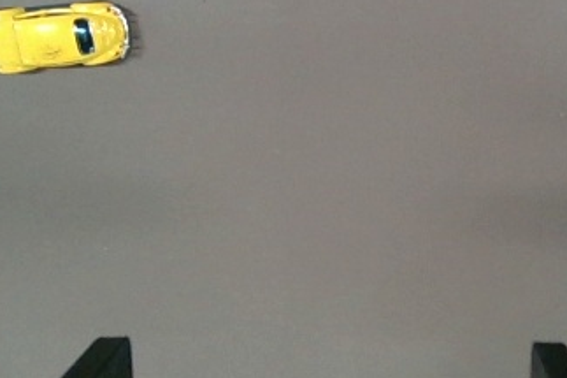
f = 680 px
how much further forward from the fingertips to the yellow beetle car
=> Approx. 32.7 centimeters
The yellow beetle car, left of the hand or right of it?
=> Left
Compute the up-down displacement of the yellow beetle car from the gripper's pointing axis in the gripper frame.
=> Up by 7.1 centimeters
